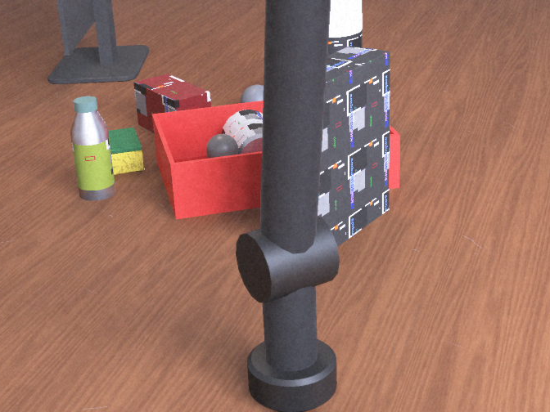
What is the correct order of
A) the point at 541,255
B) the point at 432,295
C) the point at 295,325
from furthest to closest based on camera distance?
the point at 541,255
the point at 432,295
the point at 295,325

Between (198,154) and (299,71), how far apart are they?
70.6 cm

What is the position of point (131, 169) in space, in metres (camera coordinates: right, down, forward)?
(-0.205, -0.052, 1.350)

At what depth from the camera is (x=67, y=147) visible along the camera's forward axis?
1456 mm

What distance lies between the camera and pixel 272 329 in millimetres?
822

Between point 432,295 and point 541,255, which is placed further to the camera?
point 541,255

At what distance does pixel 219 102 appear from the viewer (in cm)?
161.7

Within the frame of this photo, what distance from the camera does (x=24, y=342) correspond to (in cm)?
95.8

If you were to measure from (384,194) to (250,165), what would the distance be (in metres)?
0.172

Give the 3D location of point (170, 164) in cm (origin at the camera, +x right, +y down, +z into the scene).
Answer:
(-13.0, -5.1, 117.6)

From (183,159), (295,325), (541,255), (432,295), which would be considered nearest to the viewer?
(295,325)

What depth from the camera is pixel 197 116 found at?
4.472ft

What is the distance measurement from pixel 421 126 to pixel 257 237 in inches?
29.17

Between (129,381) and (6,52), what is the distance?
4.154ft

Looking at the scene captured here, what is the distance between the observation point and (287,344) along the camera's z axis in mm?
822

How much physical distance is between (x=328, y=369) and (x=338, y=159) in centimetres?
30.9

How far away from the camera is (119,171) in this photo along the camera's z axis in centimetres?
134.6

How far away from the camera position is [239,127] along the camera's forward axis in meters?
1.297

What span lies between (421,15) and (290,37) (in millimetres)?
1476

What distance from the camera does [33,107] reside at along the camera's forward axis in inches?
64.60

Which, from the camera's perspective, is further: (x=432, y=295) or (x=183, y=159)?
(x=183, y=159)

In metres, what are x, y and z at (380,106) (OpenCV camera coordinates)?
(0.124, -0.118, 1.125)
